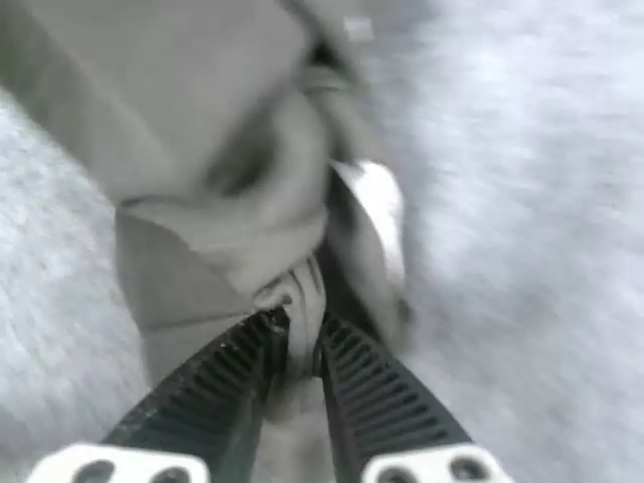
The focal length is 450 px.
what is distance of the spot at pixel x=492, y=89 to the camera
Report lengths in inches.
6.7 in
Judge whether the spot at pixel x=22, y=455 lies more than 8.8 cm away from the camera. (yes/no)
Yes
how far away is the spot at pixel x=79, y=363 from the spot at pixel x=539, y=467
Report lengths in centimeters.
19.9 cm
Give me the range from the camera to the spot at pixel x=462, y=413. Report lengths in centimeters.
19.4 cm
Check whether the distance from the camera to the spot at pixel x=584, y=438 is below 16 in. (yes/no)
Yes
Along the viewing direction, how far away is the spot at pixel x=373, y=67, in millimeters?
165 mm
